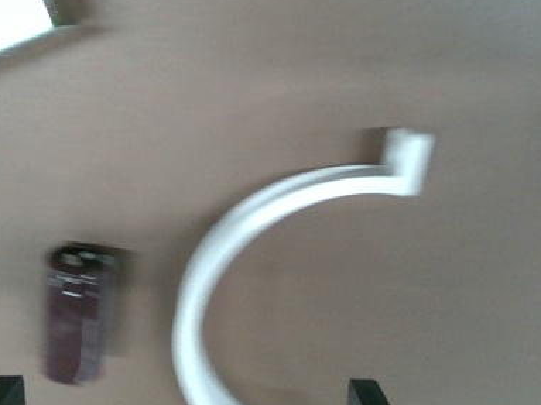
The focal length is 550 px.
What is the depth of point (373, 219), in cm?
25.3
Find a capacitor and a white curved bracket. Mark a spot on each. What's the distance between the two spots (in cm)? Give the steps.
Capacitor: pixel (78, 313), depth ≈ 24.4 cm
White curved bracket: pixel (192, 322), depth ≈ 24.9 cm
Gap across the image ≈ 5.1 cm
Depth gap = 24.9 − 24.4 = 0.5 cm
Distance = √(gap across the image² + depth gap²) = √(5.1² + 0.5²) = 5.1 cm
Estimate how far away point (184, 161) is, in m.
0.245
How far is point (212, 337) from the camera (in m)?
0.276
